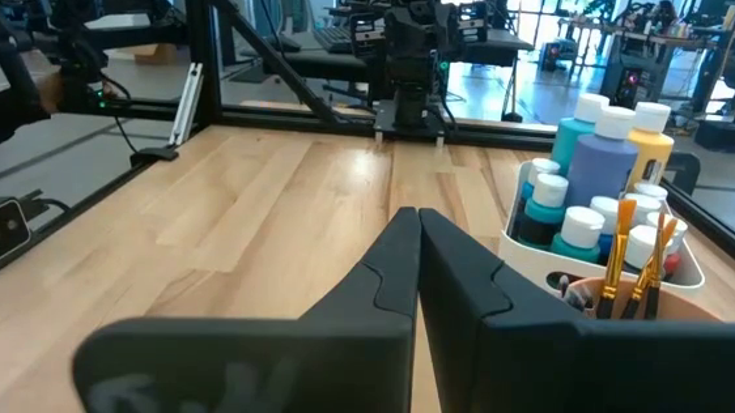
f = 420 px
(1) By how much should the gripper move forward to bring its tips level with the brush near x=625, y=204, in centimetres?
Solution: 7.7 cm
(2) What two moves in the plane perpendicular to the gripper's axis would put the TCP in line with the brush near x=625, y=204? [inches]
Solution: 3.9 in right; 0.8 in down
